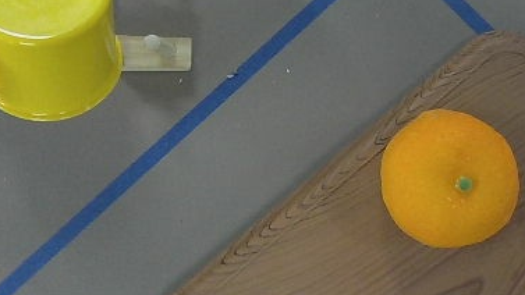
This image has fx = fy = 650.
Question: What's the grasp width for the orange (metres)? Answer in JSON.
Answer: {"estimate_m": 0.070}

